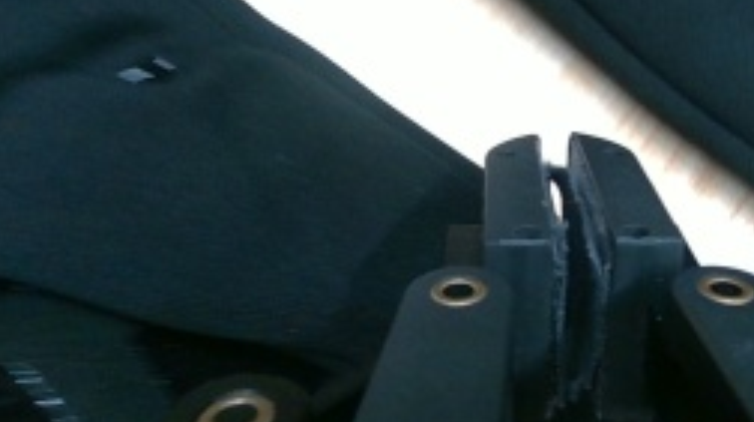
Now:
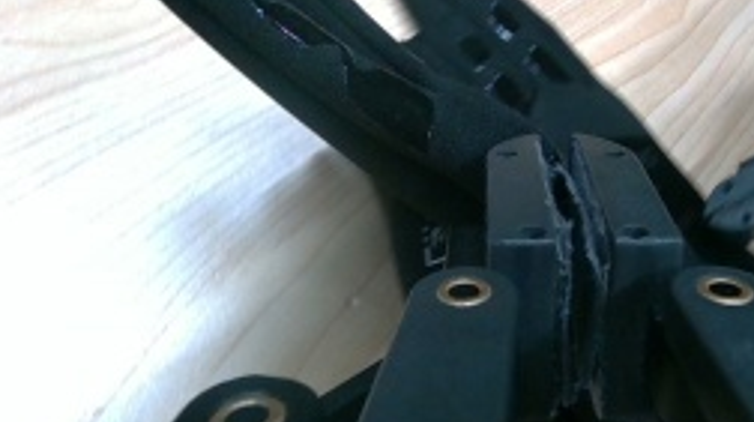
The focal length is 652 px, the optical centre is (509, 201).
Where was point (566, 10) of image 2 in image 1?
out of view
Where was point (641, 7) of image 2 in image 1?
out of view
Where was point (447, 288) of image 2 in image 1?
on the gripper
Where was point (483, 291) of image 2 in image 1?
on the gripper
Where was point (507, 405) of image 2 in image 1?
on the gripper
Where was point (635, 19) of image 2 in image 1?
out of view
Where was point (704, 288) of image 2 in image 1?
on the gripper
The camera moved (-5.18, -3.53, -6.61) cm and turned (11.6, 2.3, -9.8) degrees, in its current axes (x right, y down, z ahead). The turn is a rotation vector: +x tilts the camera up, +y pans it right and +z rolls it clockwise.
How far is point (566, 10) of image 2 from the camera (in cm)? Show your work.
Match in image 1: out of view, so can't triangulate
Depth by eye ≈ 27.6 cm
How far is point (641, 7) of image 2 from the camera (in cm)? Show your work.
Match in image 1: out of view, so can't triangulate
Depth by eye ≈ 29.7 cm
